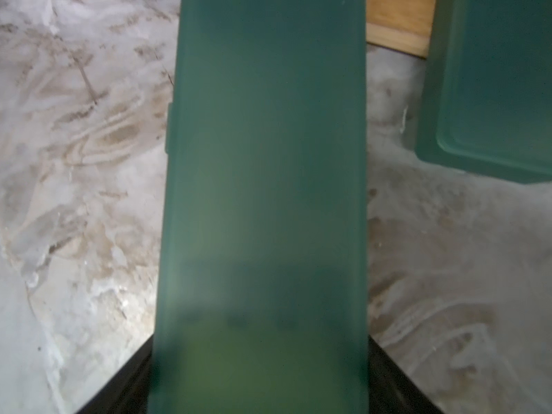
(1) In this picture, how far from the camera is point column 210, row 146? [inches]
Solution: 3.3
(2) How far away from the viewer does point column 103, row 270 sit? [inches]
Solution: 5.3
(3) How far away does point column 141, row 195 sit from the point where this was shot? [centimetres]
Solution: 14.2
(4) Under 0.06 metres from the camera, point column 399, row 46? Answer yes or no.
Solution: No
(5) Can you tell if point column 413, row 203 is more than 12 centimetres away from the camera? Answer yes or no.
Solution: Yes
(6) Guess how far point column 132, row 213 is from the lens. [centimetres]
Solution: 14.0
